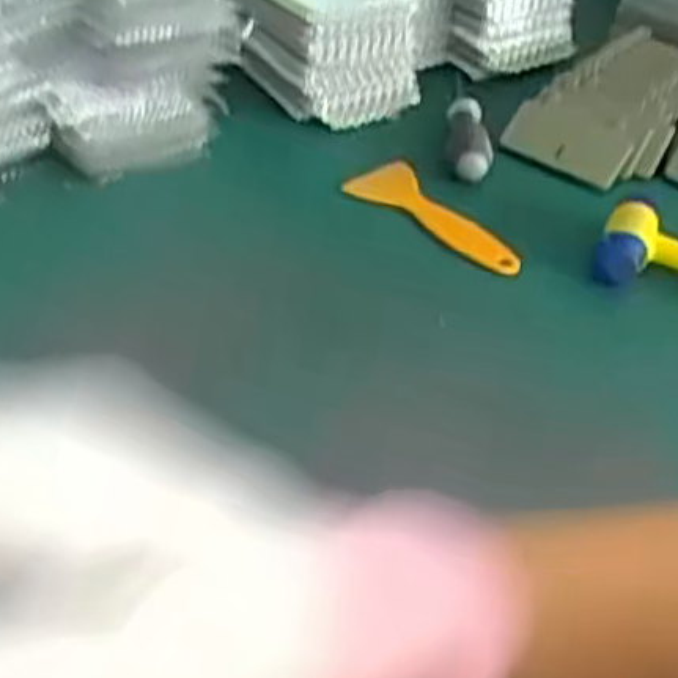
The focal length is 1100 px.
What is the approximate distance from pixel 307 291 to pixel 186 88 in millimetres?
158

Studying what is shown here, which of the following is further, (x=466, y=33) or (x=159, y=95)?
(x=466, y=33)

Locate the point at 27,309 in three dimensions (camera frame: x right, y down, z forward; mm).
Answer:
(-208, -20, 735)

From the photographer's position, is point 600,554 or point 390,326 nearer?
point 600,554

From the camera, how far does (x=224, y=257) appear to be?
75.6 centimetres

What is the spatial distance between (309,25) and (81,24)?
0.158m

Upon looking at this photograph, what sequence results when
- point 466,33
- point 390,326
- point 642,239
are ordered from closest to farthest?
point 642,239 < point 390,326 < point 466,33

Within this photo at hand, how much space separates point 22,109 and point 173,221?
143 millimetres

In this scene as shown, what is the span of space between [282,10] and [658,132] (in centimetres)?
27.9

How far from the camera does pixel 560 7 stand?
864 mm

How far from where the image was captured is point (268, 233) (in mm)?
741

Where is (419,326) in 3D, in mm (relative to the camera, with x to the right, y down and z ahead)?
(54, -8, 745)

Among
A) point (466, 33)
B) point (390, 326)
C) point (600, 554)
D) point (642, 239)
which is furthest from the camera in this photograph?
point (466, 33)

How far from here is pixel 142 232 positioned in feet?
2.399

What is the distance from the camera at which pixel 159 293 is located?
765mm

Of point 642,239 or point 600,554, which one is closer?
point 600,554

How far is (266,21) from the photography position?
2.443ft

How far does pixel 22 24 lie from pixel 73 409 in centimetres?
49.1

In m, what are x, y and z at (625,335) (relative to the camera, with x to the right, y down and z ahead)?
(0.187, -0.002, 0.717)

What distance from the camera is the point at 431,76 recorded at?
84.5 cm

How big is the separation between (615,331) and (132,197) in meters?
0.324

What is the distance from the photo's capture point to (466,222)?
689 mm

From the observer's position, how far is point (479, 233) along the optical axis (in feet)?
2.231
